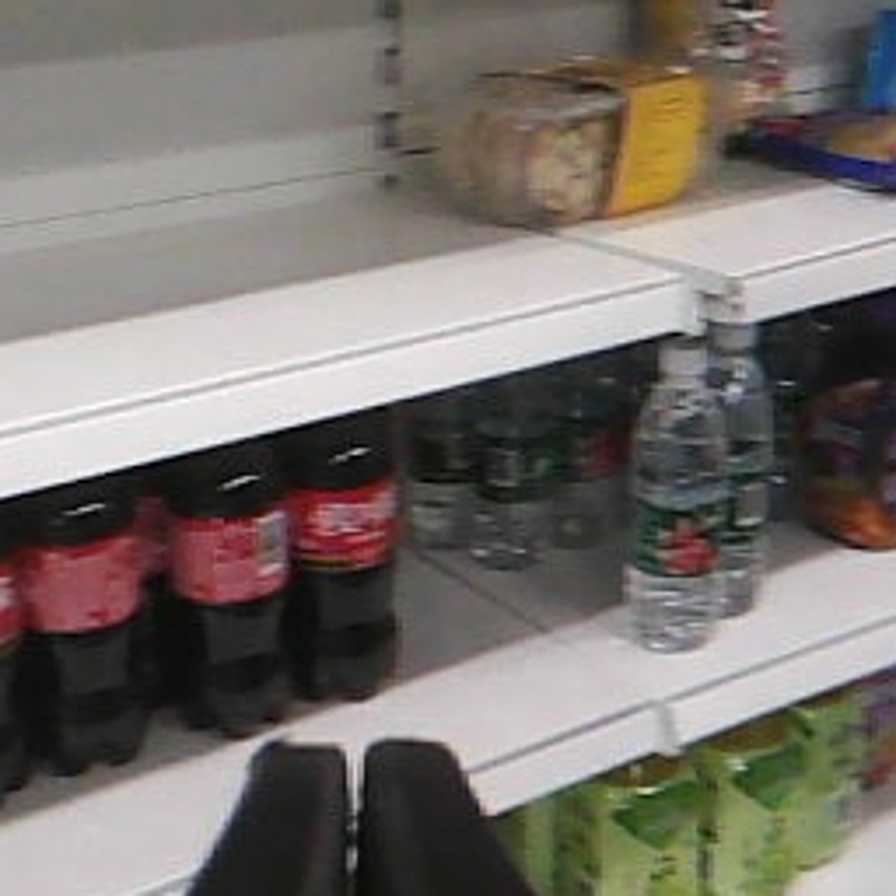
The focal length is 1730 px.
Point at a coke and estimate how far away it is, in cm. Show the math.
Location: (337, 456)
Endpoints: (293, 556), (395, 554)
Apparent size = sqrt((395 - 293)^2 + (556 - 554)^2) = 102 px
Actual size: about 7.0 cm
Distance from the camera = focal length * actual size / apparent size = 1730 * 7.0 / 102 = 118.7 cm
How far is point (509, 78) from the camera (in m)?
1.212
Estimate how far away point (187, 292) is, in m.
1.069
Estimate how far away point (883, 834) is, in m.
1.456
